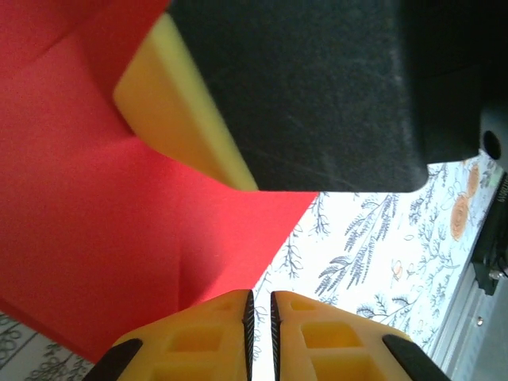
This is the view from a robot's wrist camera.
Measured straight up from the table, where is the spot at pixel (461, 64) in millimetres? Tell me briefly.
It's 68 mm up.
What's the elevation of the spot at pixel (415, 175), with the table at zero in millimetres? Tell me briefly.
Its height is 62 mm.
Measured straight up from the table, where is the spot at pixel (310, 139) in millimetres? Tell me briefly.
It's 51 mm up.
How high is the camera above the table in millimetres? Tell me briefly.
The camera is at 88 mm.
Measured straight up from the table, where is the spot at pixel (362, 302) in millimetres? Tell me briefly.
It's 0 mm up.
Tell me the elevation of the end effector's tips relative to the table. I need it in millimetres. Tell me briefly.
The tips are 20 mm up.
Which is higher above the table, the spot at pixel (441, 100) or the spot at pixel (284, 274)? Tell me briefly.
It's the spot at pixel (441, 100).
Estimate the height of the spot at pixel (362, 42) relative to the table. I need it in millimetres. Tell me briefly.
It's 61 mm up.
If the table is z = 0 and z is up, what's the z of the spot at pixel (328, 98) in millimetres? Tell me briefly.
It's 55 mm up.
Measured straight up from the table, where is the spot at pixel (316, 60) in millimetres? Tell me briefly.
It's 56 mm up.
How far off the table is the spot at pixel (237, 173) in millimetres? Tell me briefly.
Its height is 38 mm.
